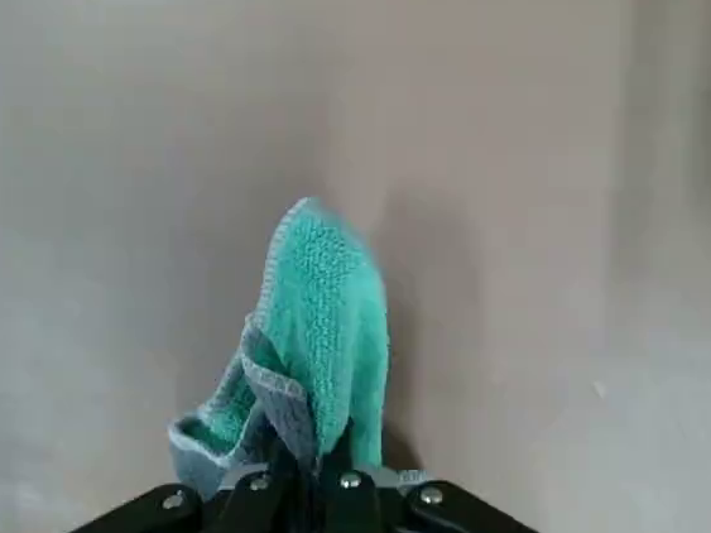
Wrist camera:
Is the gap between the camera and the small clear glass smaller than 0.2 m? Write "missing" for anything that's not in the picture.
missing
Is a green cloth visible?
Yes.
